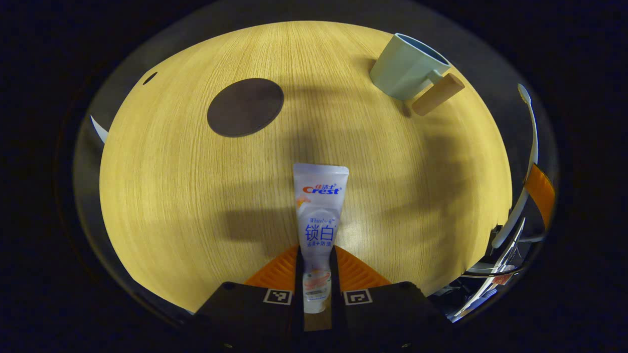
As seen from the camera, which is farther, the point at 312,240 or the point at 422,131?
the point at 422,131

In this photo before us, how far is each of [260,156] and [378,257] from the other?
0.651 ft

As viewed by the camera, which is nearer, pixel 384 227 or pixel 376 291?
pixel 376 291

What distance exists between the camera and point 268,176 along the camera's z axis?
0.169m

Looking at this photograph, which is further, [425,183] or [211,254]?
[425,183]

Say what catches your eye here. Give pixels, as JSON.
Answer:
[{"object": "desktop", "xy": [170, 171]}, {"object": "toothpaste", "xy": [318, 215]}, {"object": "coaster", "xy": [245, 107]}]

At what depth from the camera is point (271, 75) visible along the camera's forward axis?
0.193 m

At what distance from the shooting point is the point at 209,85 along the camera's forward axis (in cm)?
18.3

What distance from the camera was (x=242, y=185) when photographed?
0.166 metres

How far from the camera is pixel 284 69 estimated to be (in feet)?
0.649

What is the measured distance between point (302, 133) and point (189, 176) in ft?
0.516

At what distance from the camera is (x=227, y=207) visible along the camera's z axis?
0.525ft

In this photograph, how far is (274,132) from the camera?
176mm

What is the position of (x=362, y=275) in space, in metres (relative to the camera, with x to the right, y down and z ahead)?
(0.033, 0.078, 0.088)

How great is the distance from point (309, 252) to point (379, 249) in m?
0.100

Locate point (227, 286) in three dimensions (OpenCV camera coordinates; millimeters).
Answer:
(-51, 72, 62)

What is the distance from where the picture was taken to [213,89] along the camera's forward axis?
18.2cm

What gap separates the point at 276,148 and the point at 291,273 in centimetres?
14.1
